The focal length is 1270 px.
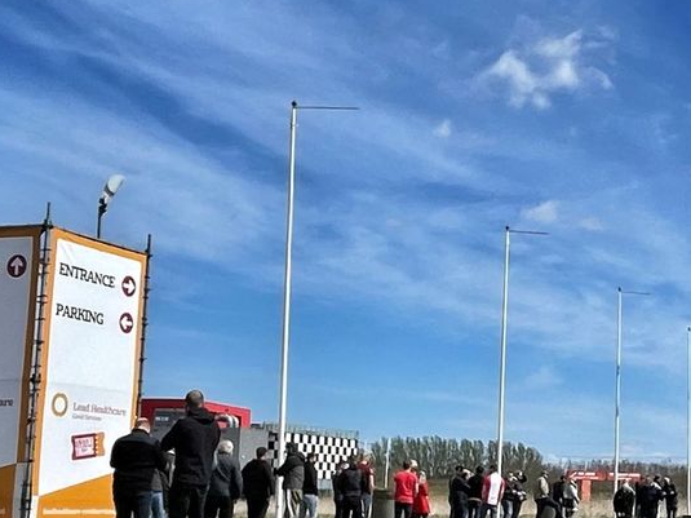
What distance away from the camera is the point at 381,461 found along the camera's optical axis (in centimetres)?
7217

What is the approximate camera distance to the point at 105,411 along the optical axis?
60.2ft

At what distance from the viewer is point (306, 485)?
2467 cm

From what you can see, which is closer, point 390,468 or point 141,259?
point 141,259

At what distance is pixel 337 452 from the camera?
4957 cm

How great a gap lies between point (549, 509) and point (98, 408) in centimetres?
2465

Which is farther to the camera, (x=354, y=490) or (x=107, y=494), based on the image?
(x=354, y=490)

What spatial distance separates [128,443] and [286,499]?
30.7 feet

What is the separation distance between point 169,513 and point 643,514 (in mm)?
16372

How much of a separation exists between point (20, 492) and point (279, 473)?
718cm

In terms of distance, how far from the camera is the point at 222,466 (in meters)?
19.4

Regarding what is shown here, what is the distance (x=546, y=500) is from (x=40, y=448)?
2451 cm

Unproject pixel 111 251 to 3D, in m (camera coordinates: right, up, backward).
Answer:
(-3.33, 0.11, -18.74)

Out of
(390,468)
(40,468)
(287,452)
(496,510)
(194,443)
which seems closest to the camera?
(194,443)

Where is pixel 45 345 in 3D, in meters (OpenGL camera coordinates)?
(-3.95, -1.16, -17.41)

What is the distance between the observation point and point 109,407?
1840cm

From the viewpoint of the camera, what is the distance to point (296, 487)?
24.0m

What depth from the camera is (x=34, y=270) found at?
17.5 meters

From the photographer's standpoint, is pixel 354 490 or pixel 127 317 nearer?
pixel 127 317

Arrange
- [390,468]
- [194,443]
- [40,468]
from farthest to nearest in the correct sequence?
1. [390,468]
2. [40,468]
3. [194,443]

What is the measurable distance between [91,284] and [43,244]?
3.31 feet

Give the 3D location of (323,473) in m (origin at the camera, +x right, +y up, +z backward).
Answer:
(-0.81, -8.05, -47.98)

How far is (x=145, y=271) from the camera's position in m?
19.3
